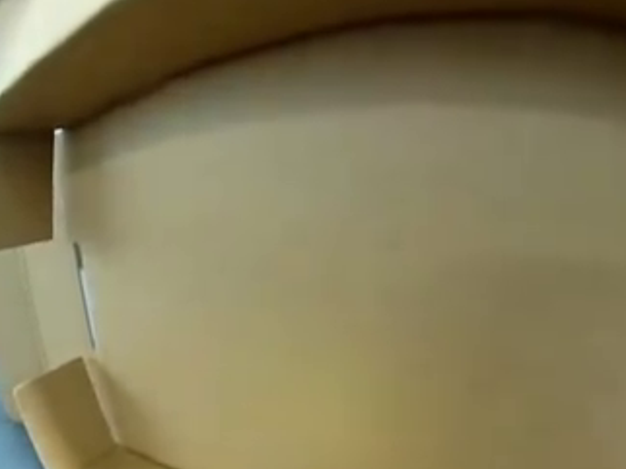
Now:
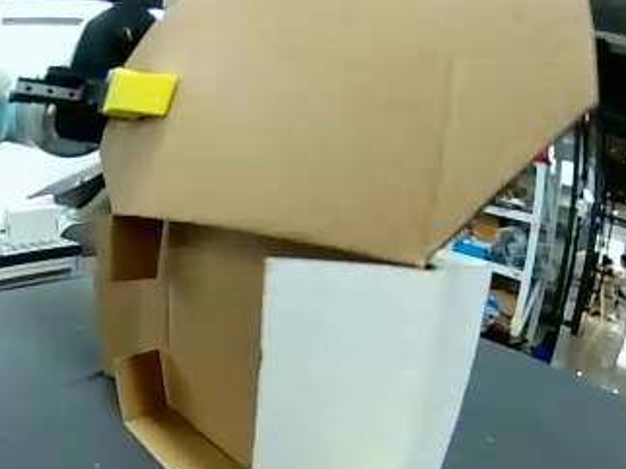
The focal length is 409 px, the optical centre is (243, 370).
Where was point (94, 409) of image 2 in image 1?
out of view
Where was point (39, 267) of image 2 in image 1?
out of view
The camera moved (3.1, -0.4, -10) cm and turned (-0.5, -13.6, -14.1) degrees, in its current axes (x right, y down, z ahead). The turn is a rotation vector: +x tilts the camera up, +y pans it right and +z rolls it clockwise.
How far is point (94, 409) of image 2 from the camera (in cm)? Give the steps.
Same point in image 1: out of view, so can't triangulate
Depth ≈ 28.5 cm
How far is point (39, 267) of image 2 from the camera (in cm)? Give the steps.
Same point in image 1: out of view, so can't triangulate
Depth ≈ 121.0 cm
